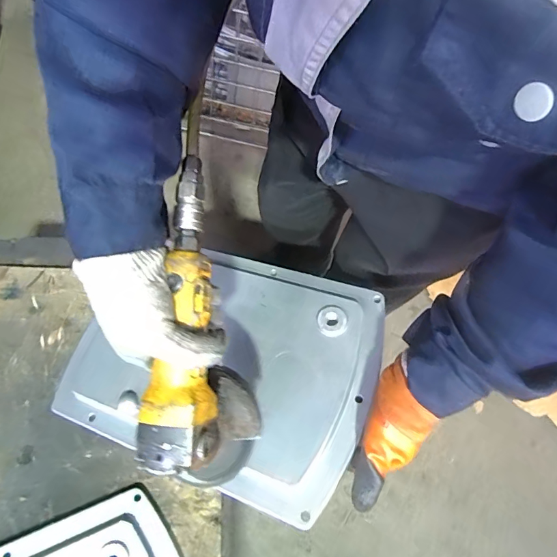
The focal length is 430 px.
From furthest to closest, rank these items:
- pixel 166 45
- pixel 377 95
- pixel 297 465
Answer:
1. pixel 297 465
2. pixel 166 45
3. pixel 377 95

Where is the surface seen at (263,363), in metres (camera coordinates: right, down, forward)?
(-0.018, 0.097, 0.485)

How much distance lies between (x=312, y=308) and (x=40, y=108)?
1262 millimetres

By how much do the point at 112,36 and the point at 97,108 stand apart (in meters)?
0.045

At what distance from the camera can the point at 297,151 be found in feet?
1.909

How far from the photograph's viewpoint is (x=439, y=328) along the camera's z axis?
36.1 cm

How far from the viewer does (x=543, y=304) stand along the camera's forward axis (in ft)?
0.994

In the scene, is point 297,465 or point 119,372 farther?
point 119,372

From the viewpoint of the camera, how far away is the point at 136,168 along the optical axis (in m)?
0.288

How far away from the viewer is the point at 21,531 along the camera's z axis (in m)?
0.479

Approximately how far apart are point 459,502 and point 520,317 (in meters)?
0.873

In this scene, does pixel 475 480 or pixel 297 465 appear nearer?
pixel 297 465

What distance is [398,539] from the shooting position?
37.30 inches

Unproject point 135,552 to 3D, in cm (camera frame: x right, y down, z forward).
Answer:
(-16.0, 30.6, 47.5)

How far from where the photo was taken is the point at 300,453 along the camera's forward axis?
43.1 cm

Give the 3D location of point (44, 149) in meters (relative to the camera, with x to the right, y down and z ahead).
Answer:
(-0.696, -0.383, 1.267)

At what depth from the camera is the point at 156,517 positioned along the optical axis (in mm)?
500

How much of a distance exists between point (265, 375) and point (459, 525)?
792mm

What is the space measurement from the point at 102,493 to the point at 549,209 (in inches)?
21.19

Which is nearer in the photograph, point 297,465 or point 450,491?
point 297,465

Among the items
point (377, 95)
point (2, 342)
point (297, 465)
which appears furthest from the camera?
point (2, 342)

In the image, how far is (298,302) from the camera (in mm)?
529

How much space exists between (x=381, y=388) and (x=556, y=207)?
0.227 m
